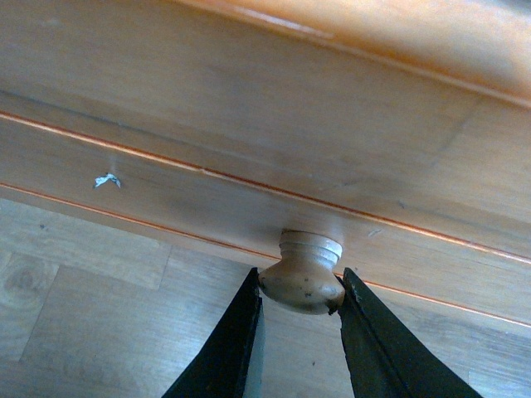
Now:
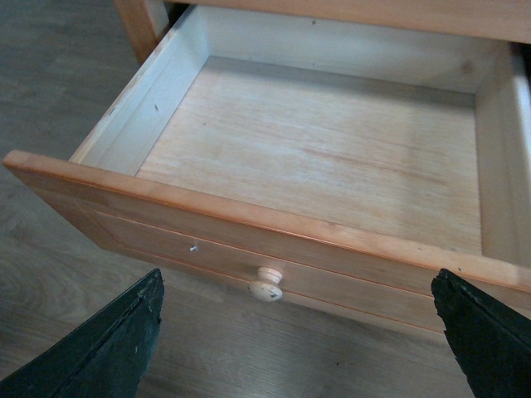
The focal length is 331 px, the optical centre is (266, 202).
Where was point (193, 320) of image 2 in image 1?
[115, 316]
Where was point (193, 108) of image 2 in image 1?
out of view
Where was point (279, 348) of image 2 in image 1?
hidden
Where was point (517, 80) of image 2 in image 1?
out of view
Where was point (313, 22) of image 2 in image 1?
out of view
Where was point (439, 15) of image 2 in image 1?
out of view
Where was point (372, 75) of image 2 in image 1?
out of view
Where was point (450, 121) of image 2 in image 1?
out of view
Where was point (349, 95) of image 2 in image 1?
out of view
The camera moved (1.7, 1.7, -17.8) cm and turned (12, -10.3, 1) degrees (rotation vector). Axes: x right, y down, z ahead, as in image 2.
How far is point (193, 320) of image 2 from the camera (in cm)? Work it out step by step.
Match in image 1: (115, 316)
Lens distortion: small
Corrected for the turn = (115, 316) rotated by (-12, 10.3, -1) degrees = (174, 392)
Disparity in y = 392 - 320 = 72 px
Pixels from centre = 392 - 202 = 190 px
Depth = (focal length · move down - pixels from centre · move ahead) / disparity = (331 · 1.7 - 190 · (-17.8)) / 72 = (562.7 - (-3382)) / 72 = 3944.7 / 72 = 54.8 cm
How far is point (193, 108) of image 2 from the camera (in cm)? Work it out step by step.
Match in image 1: out of view, so can't triangulate
Depth ≈ 38.6 cm
